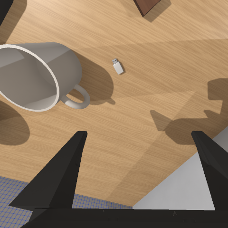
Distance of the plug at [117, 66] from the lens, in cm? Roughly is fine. 21 centimetres
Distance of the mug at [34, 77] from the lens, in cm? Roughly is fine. 22 centimetres
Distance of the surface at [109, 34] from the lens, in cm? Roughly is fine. 19 centimetres
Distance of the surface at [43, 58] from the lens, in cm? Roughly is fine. 14 centimetres
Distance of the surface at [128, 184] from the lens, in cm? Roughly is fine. 42 centimetres
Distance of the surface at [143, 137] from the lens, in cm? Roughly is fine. 30 centimetres
